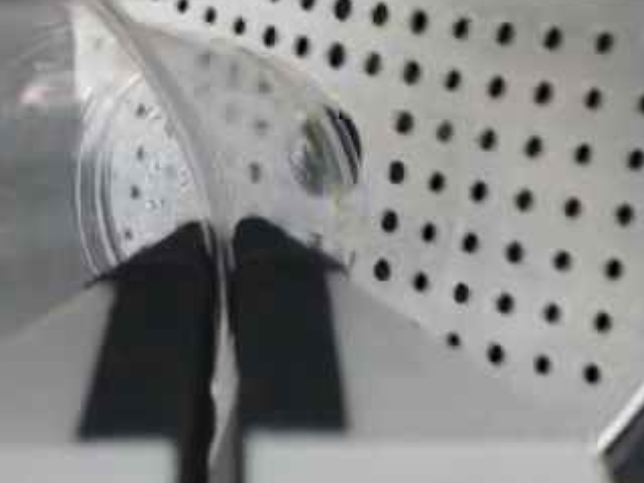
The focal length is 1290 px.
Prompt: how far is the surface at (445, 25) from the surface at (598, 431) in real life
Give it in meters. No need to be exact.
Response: About 0.07m, straight-line.

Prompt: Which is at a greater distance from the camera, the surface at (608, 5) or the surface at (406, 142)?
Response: It would be the surface at (406, 142).

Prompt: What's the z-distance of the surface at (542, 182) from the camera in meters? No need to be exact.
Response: Around 0.21m.

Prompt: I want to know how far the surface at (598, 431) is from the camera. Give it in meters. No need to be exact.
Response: Roughly 0.21m from the viewpoint.

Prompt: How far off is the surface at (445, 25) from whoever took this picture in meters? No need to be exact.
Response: The surface at (445, 25) sits about 0.22m away.

